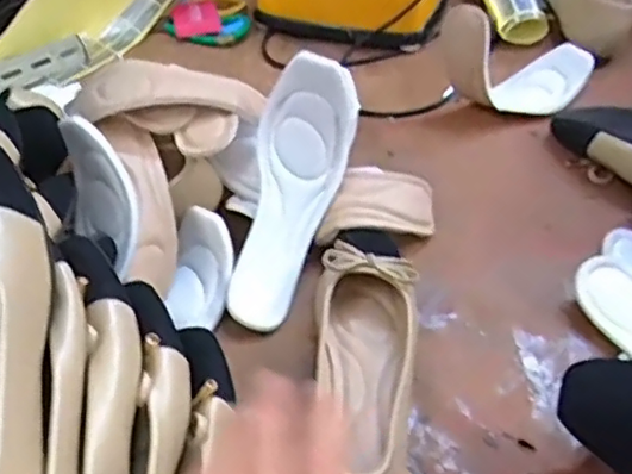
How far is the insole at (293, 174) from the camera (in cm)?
57.7
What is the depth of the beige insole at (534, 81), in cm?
68.2
